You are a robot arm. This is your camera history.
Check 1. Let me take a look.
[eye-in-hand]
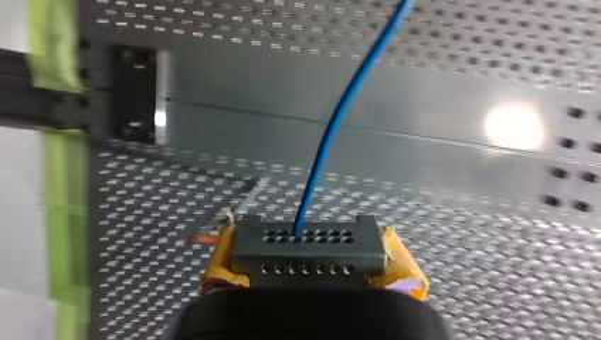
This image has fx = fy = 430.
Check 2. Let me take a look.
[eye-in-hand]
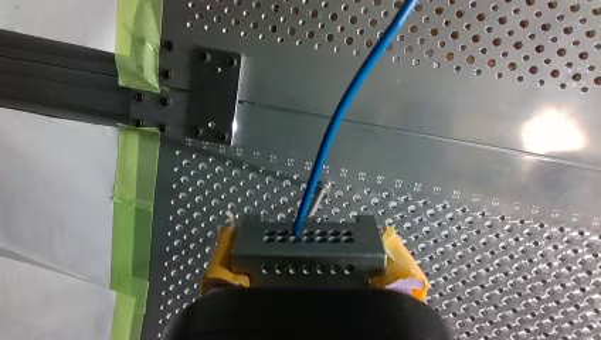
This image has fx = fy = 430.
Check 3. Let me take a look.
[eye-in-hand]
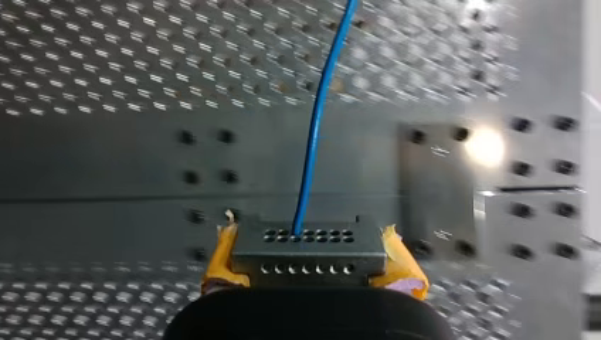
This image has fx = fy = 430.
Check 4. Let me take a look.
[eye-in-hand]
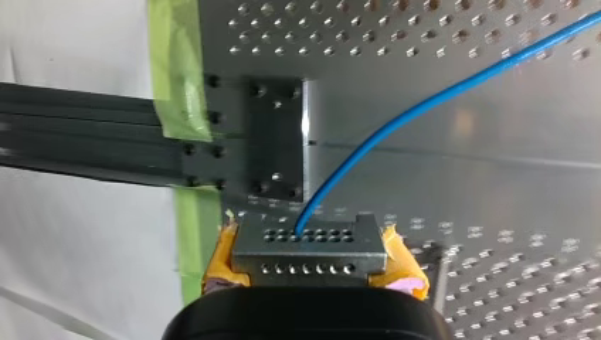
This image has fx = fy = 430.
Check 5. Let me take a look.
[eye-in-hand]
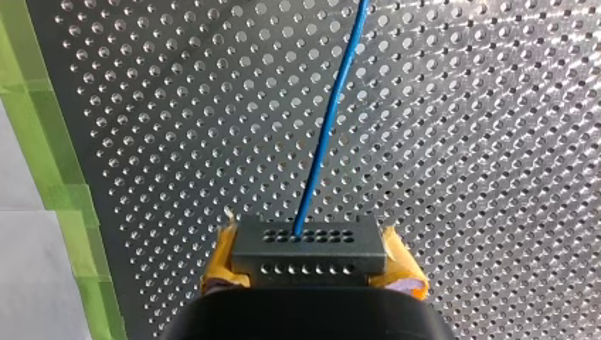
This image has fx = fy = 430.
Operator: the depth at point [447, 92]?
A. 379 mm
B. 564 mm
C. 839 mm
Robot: A
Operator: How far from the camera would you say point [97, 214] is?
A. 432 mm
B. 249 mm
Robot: A
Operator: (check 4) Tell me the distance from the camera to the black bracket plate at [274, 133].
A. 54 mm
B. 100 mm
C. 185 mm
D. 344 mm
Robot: D
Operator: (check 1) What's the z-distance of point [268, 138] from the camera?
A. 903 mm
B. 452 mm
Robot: B
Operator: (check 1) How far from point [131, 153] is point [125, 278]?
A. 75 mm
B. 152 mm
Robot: B
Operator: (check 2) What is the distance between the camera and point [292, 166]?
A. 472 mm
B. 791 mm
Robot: A
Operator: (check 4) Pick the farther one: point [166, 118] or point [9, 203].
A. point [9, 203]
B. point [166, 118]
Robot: A
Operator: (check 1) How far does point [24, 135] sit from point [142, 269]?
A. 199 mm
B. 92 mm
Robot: A
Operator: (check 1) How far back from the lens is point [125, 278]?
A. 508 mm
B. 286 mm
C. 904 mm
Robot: A
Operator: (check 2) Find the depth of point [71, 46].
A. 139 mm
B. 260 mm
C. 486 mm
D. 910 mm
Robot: C
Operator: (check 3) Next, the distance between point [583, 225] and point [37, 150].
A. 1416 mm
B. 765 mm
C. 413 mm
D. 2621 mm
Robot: C
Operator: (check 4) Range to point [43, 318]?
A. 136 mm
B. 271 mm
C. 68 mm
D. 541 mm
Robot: D
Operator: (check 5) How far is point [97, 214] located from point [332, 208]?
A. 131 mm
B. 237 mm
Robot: B
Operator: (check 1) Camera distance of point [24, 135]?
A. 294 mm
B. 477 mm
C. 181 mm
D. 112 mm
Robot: B
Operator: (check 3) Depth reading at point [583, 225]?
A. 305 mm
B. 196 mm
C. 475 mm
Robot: A
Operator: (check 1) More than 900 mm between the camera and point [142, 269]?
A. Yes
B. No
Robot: B
